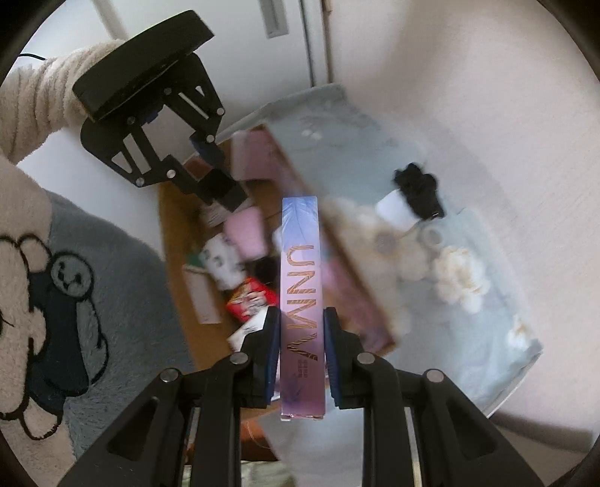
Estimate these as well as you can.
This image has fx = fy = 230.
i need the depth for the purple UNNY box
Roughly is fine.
12 cm
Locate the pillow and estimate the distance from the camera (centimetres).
no pillow in this image
